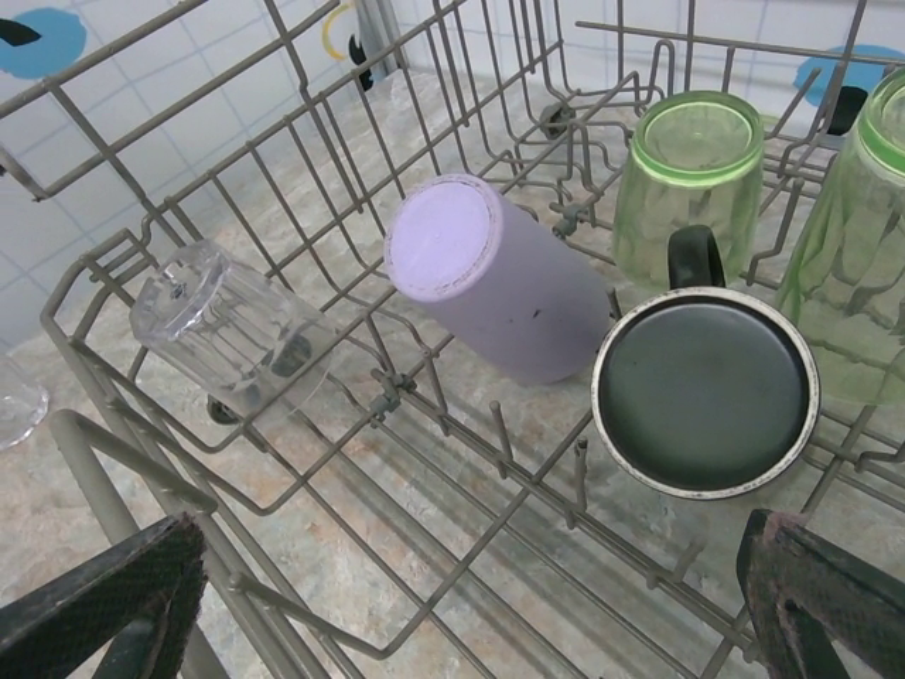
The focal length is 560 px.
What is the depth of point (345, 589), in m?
0.310
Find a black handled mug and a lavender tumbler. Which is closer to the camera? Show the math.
Black handled mug: at (704, 388), depth ≈ 20.3 cm
Lavender tumbler: at (470, 255), depth ≈ 23.1 cm
Compare the depths: 20.3 < 23.1
Closer: black handled mug
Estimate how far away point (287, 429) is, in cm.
39.2
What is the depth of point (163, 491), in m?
0.186
